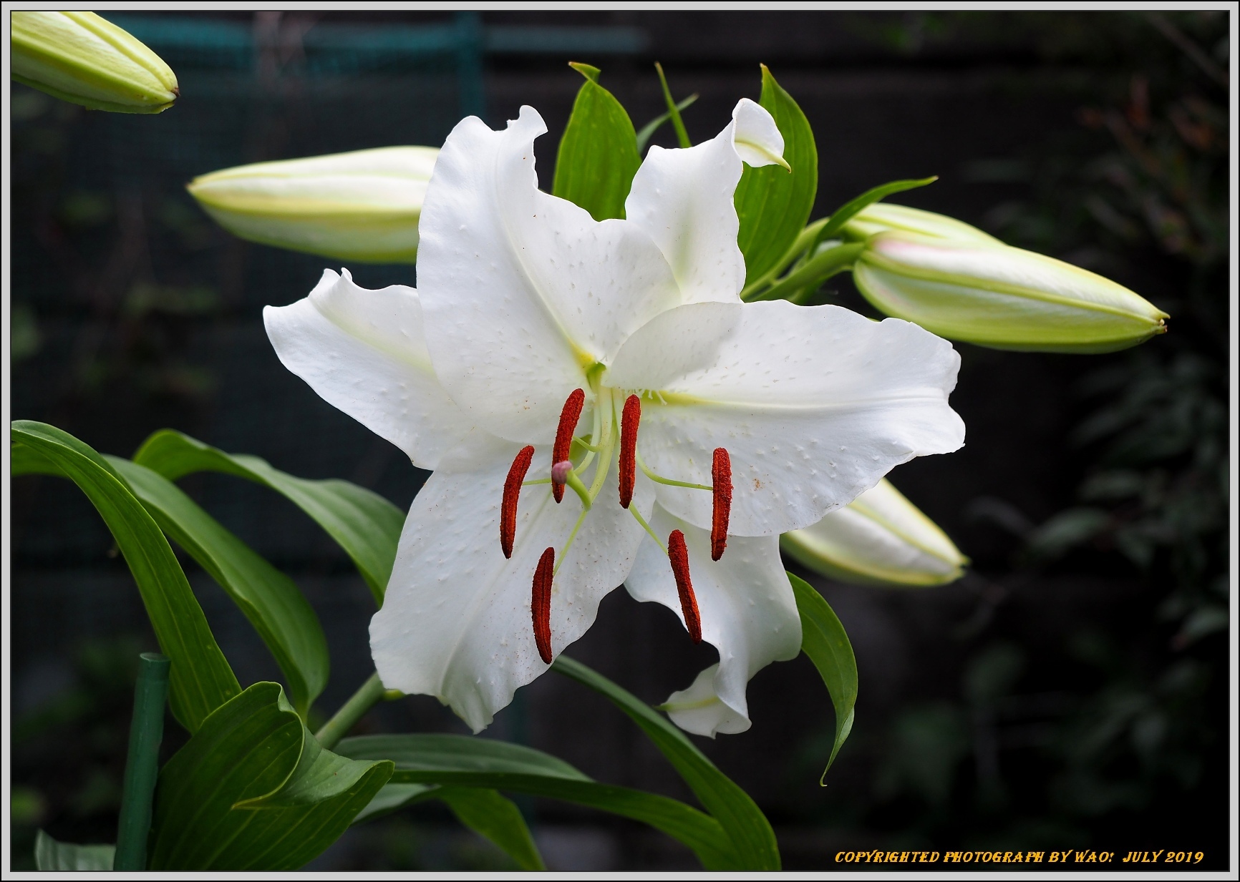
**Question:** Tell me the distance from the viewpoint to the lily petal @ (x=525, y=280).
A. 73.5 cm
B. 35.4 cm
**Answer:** B. 35.4 cm

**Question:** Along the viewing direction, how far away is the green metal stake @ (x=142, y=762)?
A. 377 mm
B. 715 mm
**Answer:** A. 377 mm

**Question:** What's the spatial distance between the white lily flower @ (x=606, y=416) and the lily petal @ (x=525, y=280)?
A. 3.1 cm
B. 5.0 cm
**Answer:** B. 5.0 cm

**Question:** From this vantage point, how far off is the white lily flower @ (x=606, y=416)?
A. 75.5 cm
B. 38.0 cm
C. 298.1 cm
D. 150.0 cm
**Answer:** B. 38.0 cm

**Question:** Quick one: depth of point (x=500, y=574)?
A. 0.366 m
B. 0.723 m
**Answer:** A. 0.366 m

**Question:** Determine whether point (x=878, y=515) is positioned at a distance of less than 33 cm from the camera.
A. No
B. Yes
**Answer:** A. No

